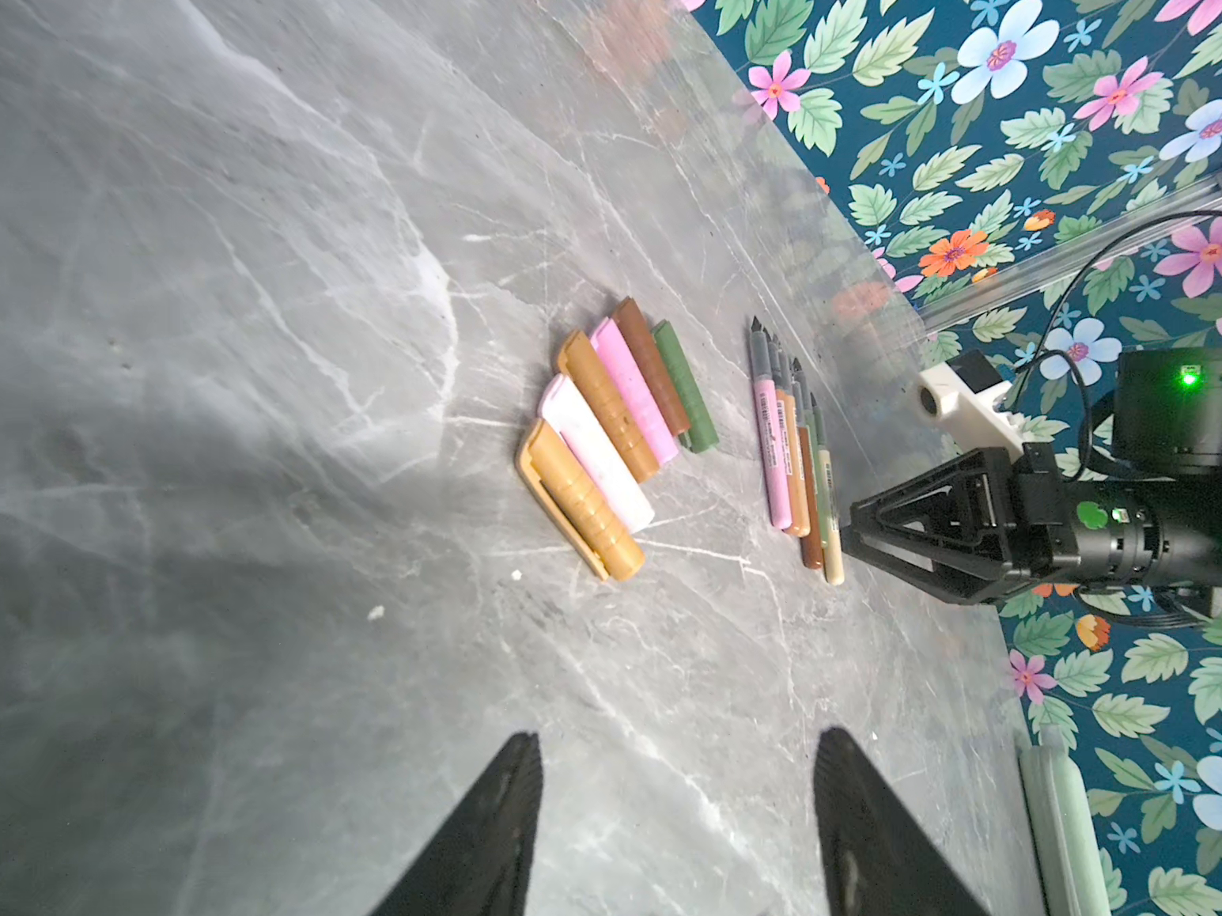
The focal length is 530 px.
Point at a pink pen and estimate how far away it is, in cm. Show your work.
Location: (606, 338)
Opposite edges: (599, 325), (672, 458)
Span in the image = sqrt((672 - 599)**2 + (458 - 325)**2) = 152 px
Physical span ~ 5.7 cm
Depth = focal length * physical span / span in the image = 530 * 5.7 / 152 = 19.9 cm
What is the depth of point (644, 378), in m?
0.22
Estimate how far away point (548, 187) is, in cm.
22.0
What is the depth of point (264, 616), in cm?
11.2
